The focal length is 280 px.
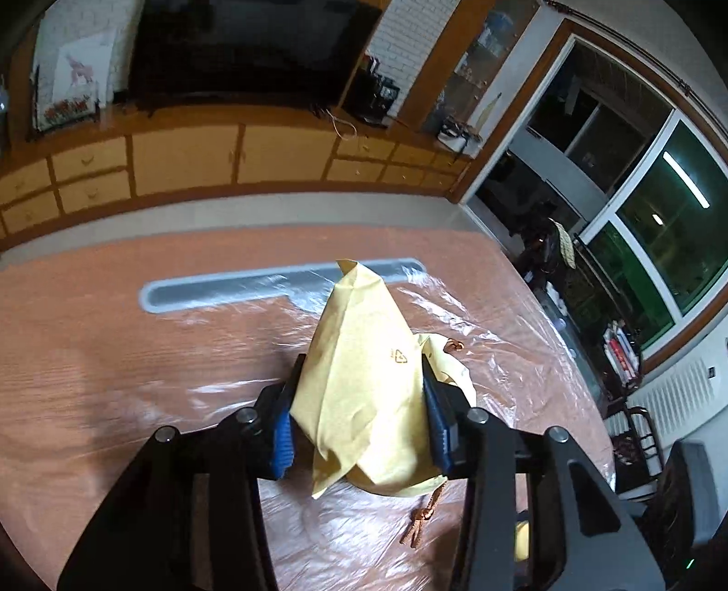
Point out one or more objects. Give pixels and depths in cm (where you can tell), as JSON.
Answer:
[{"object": "orange cord handle", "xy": [421, 519]}, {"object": "yellow paper bag", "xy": [364, 377], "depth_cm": 8.7}, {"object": "grey strip", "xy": [217, 288], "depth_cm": 19.3}]

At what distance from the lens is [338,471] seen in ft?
0.238

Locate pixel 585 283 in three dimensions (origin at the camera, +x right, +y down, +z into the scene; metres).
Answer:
(1.773, -0.101, 1.737)

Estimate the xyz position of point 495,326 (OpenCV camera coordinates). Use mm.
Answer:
(151, 36, 298)

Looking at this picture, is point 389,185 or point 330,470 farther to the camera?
point 389,185

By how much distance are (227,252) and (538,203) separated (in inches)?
135.83

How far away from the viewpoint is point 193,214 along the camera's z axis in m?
1.240

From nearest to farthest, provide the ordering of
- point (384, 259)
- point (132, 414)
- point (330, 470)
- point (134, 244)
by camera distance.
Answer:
point (330, 470) → point (132, 414) → point (134, 244) → point (384, 259)

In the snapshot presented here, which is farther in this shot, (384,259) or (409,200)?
(409,200)

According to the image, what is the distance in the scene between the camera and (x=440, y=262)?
0.330m

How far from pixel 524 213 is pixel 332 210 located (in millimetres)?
2298

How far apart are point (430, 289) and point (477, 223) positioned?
2592 mm

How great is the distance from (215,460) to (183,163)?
151.7cm

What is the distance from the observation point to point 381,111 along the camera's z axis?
5.147 ft

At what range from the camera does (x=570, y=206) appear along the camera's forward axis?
262.5 cm

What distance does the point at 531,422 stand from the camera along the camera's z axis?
0.759ft

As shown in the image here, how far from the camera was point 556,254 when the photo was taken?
4.881ft

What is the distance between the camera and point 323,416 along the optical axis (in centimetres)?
8.0
